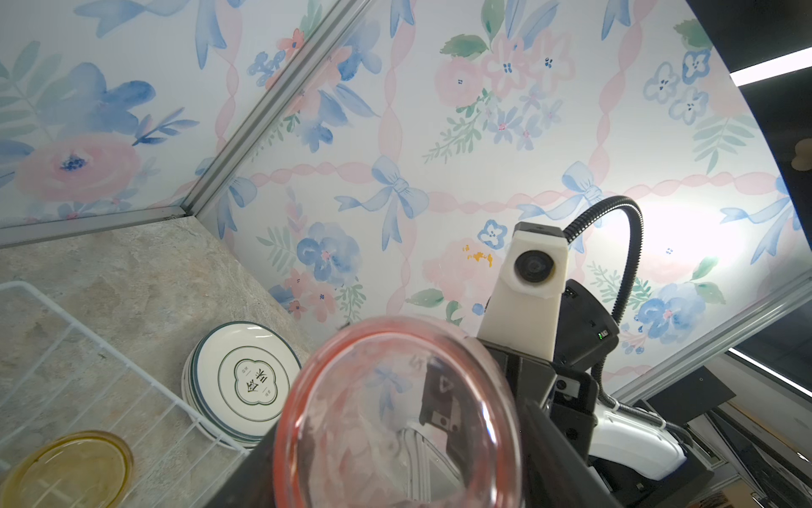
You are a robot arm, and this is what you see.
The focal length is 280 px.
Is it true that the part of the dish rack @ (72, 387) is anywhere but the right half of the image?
yes

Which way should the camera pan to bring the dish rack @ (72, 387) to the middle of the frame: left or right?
left

